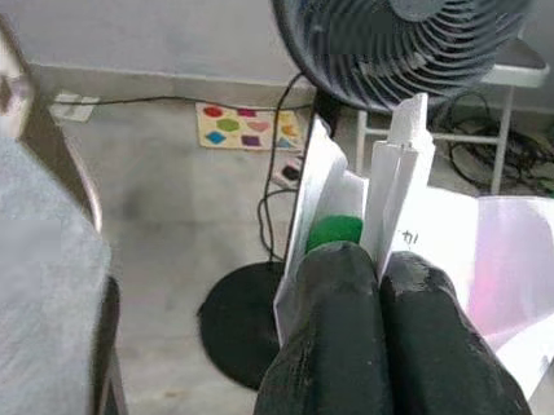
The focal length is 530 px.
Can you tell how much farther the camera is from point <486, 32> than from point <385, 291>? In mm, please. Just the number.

417

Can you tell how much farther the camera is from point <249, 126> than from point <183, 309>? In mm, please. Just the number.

453

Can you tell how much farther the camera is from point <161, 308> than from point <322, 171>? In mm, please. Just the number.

849

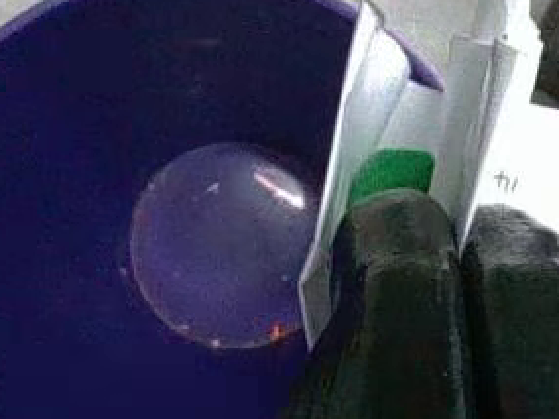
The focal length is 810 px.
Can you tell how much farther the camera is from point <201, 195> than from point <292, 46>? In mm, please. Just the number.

241

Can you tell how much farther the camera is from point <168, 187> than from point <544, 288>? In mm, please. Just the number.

578

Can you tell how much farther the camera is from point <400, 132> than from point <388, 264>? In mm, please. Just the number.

54

